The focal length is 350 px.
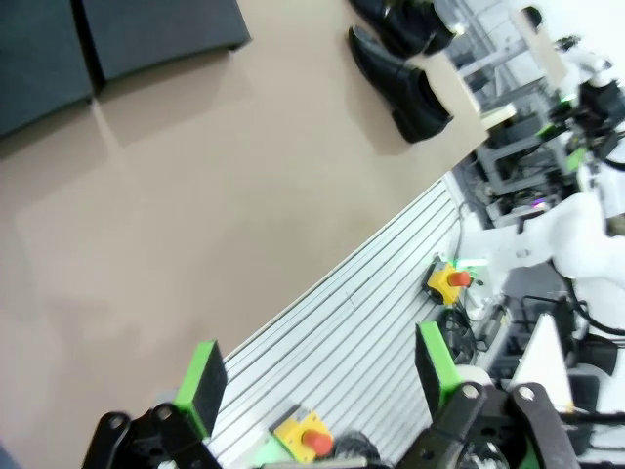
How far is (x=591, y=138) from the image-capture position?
41.3 centimetres

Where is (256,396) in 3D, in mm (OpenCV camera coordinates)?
(-98, 266, 562)

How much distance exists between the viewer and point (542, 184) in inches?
97.51

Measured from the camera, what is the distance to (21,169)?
0.994ft

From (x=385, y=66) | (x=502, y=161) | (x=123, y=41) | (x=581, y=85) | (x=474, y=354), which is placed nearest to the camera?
(x=123, y=41)

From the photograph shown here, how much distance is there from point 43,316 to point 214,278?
0.213 m

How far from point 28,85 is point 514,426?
453mm

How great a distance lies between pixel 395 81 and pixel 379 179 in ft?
0.627

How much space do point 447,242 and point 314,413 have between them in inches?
22.90

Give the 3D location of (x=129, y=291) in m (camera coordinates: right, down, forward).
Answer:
(-0.207, 0.058, 0.360)

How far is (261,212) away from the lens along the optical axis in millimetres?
472

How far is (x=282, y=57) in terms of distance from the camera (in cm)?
53.7

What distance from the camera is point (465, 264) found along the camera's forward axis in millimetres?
867

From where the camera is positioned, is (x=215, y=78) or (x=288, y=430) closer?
(x=215, y=78)

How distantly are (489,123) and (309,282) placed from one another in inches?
44.74

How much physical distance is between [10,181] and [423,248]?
837 millimetres

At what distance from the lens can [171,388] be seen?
365 millimetres

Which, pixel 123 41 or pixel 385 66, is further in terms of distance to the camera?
pixel 385 66

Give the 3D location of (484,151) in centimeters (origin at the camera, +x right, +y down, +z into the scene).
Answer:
(127.1, -65.4, 237.3)

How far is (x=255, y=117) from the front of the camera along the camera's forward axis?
490 mm

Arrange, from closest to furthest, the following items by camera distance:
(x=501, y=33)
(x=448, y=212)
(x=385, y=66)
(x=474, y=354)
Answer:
(x=385, y=66) < (x=474, y=354) < (x=448, y=212) < (x=501, y=33)

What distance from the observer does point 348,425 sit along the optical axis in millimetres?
650

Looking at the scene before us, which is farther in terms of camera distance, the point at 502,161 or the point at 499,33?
the point at 499,33
